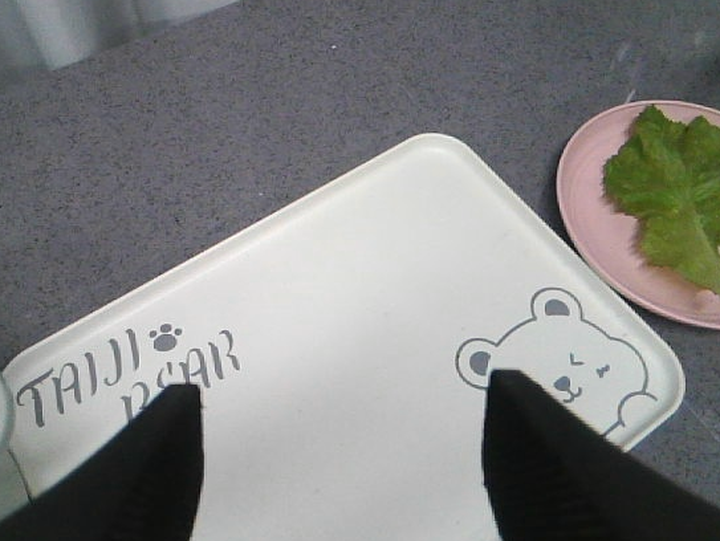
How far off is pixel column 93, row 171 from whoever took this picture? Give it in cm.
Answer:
49.5 cm
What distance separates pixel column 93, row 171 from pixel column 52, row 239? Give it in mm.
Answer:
63 mm
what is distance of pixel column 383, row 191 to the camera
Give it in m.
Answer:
0.493 m
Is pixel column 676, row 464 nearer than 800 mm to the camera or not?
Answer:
Yes
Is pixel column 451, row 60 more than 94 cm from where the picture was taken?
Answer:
No
